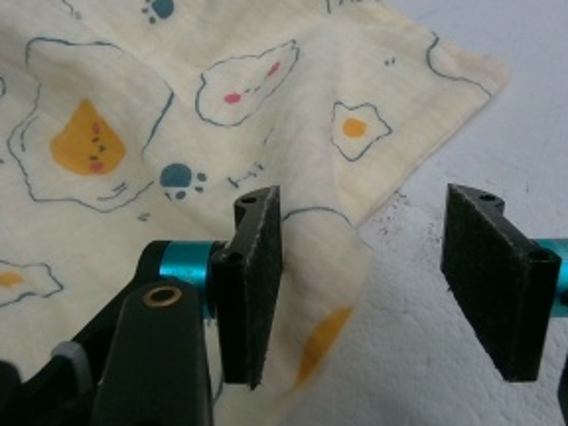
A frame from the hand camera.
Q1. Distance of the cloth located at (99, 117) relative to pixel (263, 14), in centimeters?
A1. 9.0 cm

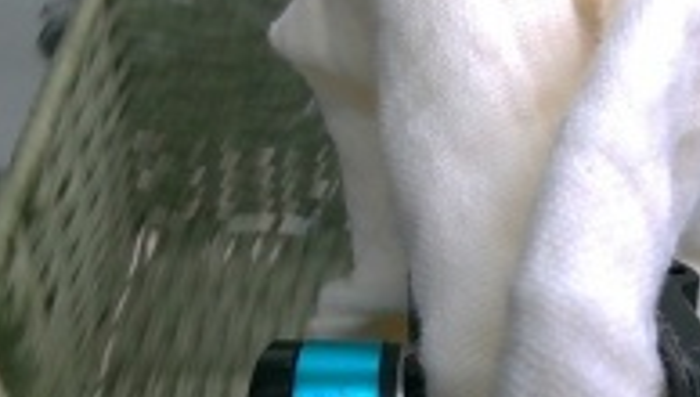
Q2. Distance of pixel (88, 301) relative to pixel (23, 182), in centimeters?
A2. 8.4 cm

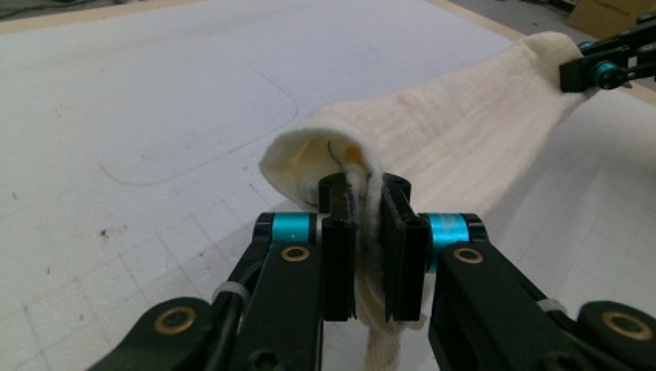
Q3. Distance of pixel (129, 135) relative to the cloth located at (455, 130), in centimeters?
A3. 20.8 cm

